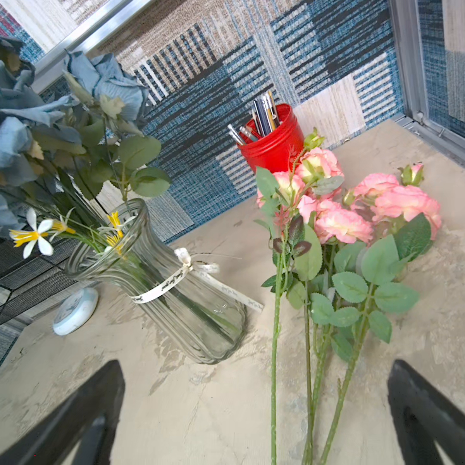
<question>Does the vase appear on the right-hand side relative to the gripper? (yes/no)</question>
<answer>no</answer>
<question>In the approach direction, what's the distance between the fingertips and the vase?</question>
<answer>189 millimetres</answer>
